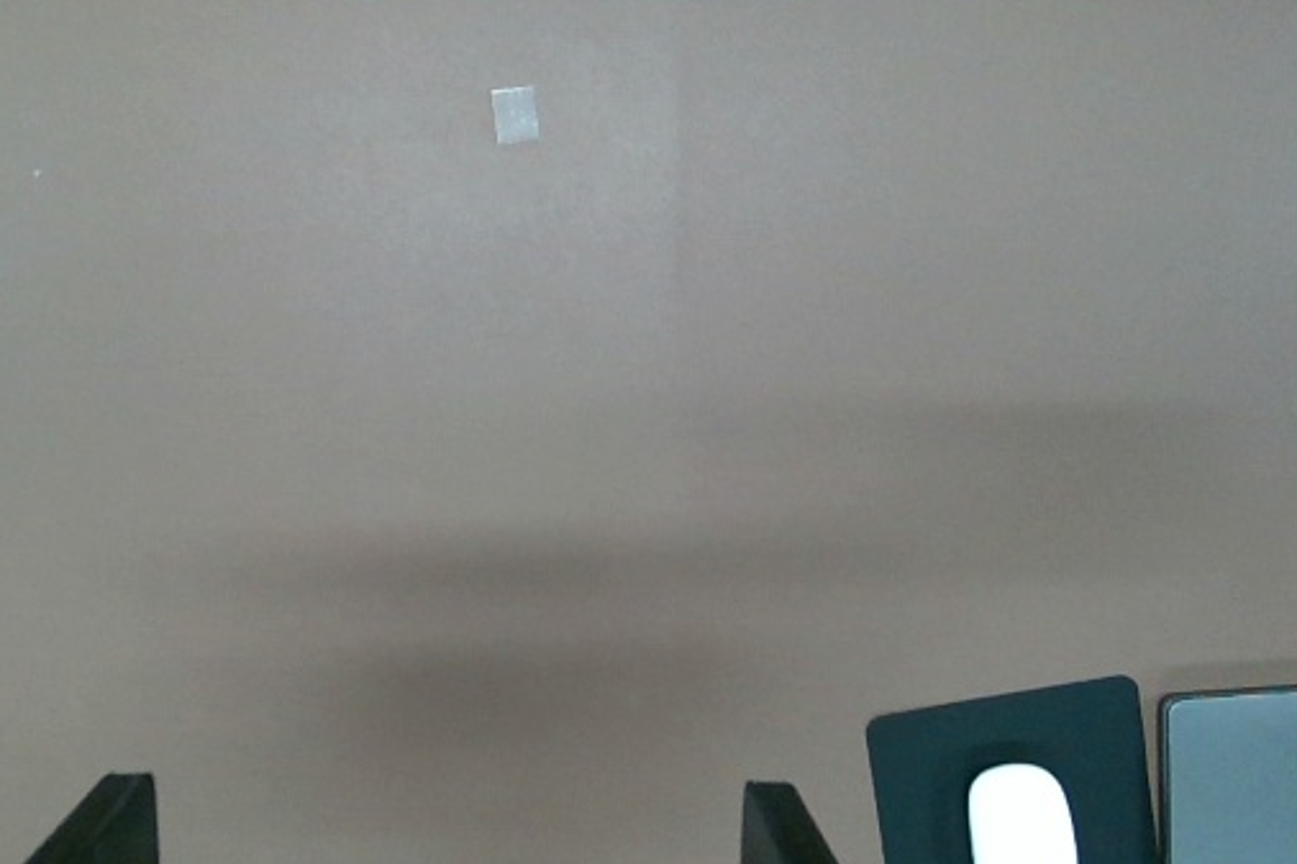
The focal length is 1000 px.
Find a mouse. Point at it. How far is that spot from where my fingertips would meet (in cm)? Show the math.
Where the fingertips would meet: pixel (453, 802), depth ≈ 16.4 cm
Mouse: pixel (1021, 847), depth ≈ 57.4 cm
Forward = object depth − fingertip depth = 57.4 − 16.4 = 41.0 cm
Right of the fingertips ≈ 30.5 cm
Down from the fingertips ≈ 18.3 cm
Total distance = √(forward² + right² + down²) = √(41.0² + 30.5² + 18.3²) = 54.3 cm
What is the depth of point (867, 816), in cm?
59.7
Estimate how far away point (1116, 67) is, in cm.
54.5
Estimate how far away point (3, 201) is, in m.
0.575
